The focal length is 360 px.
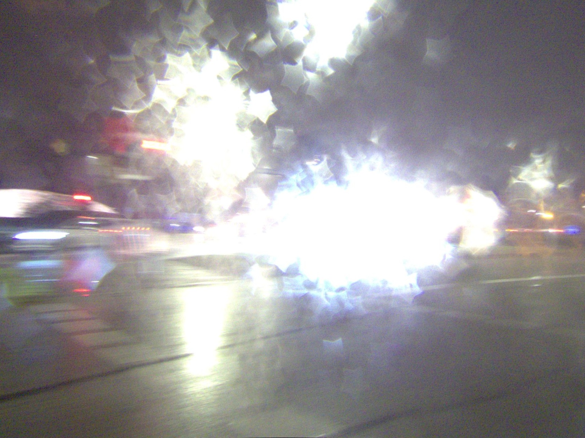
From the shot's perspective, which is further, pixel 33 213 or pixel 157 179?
pixel 33 213

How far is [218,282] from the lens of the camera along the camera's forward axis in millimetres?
7787

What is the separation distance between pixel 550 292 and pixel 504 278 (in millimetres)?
1618

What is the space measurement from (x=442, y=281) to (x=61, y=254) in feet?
46.5

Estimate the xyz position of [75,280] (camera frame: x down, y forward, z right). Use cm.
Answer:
(127, 763, -464)

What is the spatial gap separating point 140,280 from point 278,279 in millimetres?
3025

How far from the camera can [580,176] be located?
24.1 metres

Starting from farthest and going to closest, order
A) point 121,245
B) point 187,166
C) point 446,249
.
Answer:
point 187,166, point 121,245, point 446,249

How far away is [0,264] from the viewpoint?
1051cm

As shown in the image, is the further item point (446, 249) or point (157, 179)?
point (446, 249)

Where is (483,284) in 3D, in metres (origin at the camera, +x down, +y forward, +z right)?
(1.39, 7.93, 4.17)

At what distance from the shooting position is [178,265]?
10.3m

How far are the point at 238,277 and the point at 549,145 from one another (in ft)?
50.2

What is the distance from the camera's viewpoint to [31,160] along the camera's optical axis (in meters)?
63.8

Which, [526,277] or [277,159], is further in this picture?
[277,159]

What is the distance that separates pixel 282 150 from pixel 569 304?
29.7ft

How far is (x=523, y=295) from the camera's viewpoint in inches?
275

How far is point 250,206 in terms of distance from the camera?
156ft

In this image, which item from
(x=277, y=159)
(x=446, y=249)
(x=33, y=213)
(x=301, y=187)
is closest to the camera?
(x=277, y=159)

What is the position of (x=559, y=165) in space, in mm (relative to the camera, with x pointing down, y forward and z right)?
(-3477, 24781, 18110)

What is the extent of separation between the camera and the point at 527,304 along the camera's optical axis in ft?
20.7

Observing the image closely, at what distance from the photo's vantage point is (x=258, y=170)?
12.2 meters

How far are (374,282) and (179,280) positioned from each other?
14.2 feet
